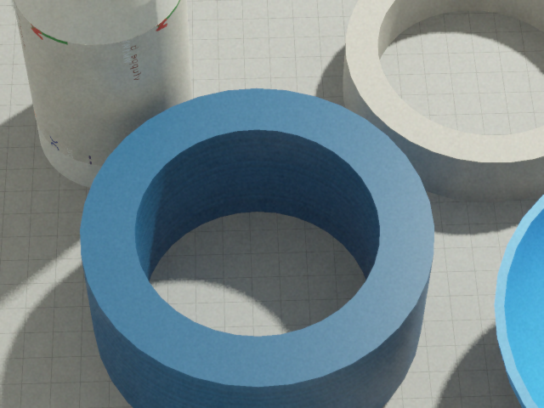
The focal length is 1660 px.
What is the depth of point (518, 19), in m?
0.622
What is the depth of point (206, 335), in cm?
49.1
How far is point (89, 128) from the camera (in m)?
0.549
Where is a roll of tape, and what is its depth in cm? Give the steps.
Pixel: (253, 173)
Opposite edges: (81, 248), (433, 248)
Apparent size = 433 − 81 = 352 px
Actual size ≈ 10.8 cm
Distance = focal length × actual size ÷ apparent size = 1660 × 10.8 ÷ 352 = 50.9 cm
